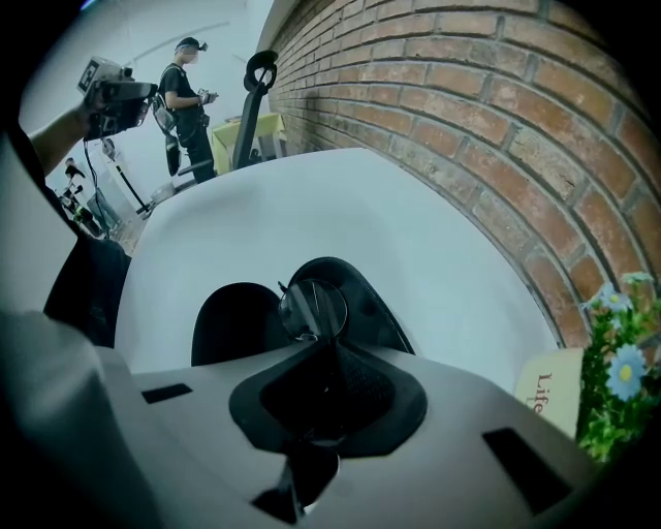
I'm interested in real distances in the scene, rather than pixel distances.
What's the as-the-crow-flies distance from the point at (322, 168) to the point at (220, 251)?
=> That's roughly 26.1 centimeters.
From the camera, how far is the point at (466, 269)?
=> Depth: 17.6 centimeters.
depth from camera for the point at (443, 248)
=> Close to 19.4 centimeters.
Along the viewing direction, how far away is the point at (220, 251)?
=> About 17.9 centimeters.
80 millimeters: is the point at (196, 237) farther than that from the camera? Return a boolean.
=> True
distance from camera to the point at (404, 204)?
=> Close to 24.6 centimeters.
